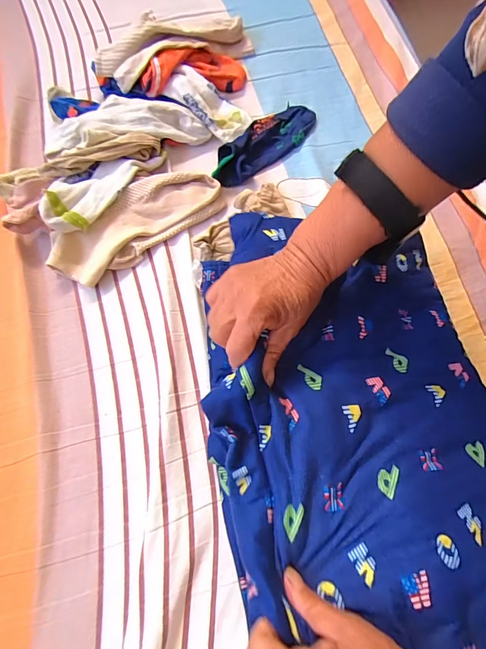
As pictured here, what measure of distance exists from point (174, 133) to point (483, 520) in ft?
1.743

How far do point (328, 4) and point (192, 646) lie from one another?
87.8cm

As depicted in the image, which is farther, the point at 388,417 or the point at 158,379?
the point at 158,379

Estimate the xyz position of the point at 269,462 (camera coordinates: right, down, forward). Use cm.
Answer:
(2.0, 10.5, 26.4)

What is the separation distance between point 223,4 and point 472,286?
610 mm

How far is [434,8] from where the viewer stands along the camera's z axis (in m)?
1.209

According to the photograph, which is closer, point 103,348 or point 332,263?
point 332,263

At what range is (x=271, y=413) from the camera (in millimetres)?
269

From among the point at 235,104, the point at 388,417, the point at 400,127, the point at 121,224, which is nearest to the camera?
the point at 400,127

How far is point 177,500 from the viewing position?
0.333 metres

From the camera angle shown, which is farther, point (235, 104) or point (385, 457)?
point (235, 104)

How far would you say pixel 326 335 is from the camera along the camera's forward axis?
31.1 cm

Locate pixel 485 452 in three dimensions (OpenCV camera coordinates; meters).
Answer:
(0.209, 0.110, 0.298)

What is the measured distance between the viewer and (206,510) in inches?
13.22

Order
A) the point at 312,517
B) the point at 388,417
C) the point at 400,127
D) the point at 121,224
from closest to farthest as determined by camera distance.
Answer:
1. the point at 400,127
2. the point at 312,517
3. the point at 388,417
4. the point at 121,224

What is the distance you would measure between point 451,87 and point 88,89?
520 millimetres

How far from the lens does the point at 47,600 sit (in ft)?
1.020

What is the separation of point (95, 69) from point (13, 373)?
1.387 feet

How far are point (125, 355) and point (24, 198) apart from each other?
0.225 metres

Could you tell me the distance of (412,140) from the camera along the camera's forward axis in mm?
223

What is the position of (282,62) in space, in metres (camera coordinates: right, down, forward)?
(0.063, -0.418, 0.552)

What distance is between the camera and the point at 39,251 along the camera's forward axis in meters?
0.436

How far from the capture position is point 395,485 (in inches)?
10.53
